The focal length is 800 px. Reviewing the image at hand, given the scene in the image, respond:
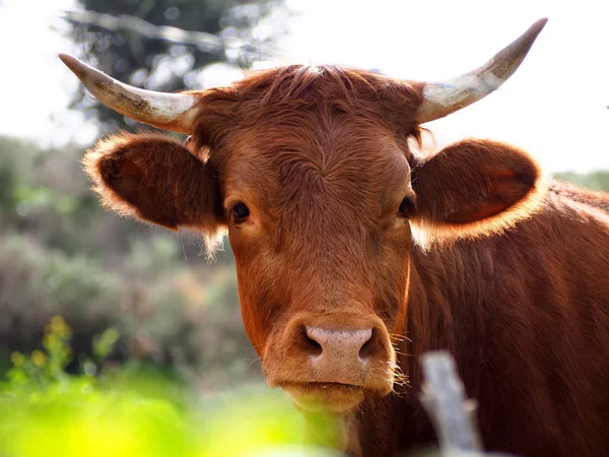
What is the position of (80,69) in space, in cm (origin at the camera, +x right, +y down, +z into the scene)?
(-105, -75, 374)

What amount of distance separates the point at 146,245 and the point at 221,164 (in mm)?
20610

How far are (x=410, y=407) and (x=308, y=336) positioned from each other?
1205mm

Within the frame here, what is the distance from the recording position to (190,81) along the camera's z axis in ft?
67.0

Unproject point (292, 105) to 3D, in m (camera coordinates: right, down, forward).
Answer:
(-0.06, -0.61, 3.97)

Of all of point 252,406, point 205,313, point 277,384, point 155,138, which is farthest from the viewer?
point 205,313

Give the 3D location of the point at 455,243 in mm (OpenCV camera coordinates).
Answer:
(857, 84, 4535)

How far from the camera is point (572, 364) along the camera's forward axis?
408 cm

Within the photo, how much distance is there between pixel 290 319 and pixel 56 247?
20.0 m

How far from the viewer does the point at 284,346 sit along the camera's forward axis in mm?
3273

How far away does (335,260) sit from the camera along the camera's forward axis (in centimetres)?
338

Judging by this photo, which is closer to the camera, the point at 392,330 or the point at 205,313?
the point at 392,330

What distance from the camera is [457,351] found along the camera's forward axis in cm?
426

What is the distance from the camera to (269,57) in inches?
173

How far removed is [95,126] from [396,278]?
63.0ft

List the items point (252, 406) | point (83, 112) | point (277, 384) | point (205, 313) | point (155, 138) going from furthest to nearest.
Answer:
point (83, 112) > point (205, 313) > point (155, 138) > point (277, 384) > point (252, 406)

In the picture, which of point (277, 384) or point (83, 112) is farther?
point (83, 112)

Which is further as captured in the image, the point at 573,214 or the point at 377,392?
the point at 573,214

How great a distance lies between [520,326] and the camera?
4.12 metres

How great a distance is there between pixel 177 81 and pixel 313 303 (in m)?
18.2

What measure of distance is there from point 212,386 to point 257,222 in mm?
10028

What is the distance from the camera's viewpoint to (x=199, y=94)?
4176mm

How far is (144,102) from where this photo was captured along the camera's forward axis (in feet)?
13.3
